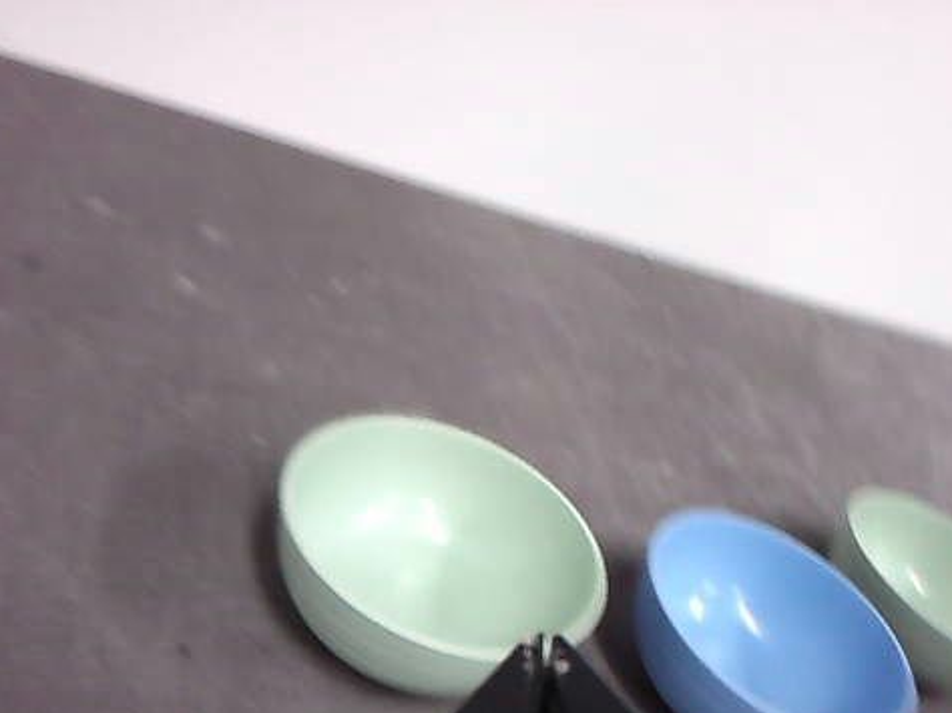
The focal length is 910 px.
fingertips to the blue bowl at 766,651 under 77 cm? (Y/N)
Answer: Y
